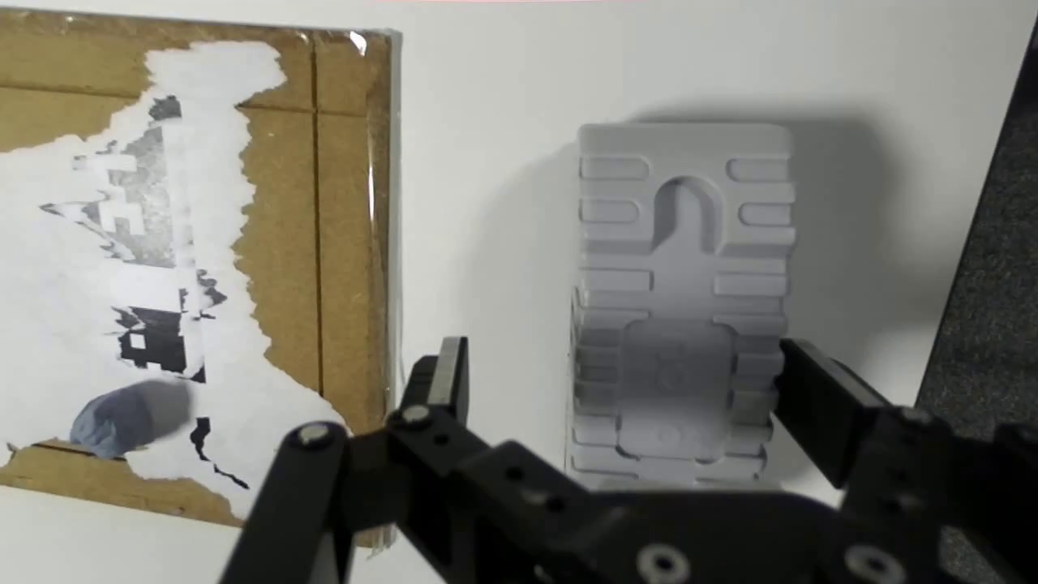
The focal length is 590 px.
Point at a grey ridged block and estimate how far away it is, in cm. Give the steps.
Location: (686, 187)
Edge pixels: (572, 301), (782, 309)
Size in the image = √((782 − 572)² + (309 − 301)²) = 210 px
Real size ≈ 5.1 cm
Depth = focal length × real size ÷ size in the image = 590 × 5.1 ÷ 210 = 14.3 cm
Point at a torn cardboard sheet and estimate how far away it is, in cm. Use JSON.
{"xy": [135, 341], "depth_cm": 23.8}
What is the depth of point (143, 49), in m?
0.204
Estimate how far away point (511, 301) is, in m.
0.213
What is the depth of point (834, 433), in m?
0.134
